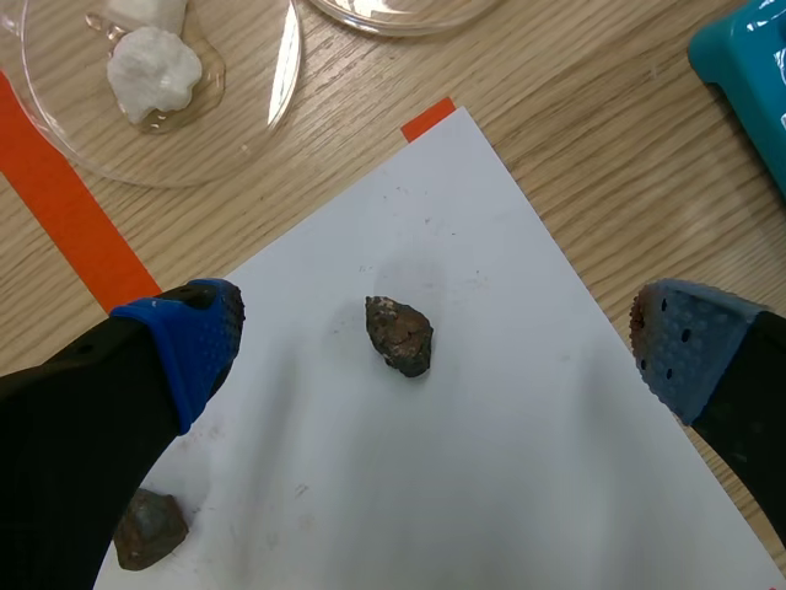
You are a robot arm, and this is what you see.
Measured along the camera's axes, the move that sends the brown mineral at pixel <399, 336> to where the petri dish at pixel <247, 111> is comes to 0.050 m left, 0.073 m up and 0.014 m forward.
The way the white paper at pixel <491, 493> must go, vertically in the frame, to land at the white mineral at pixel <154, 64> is up.
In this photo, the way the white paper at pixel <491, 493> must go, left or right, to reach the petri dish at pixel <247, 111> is left.
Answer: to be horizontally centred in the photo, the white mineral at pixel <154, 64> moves right.
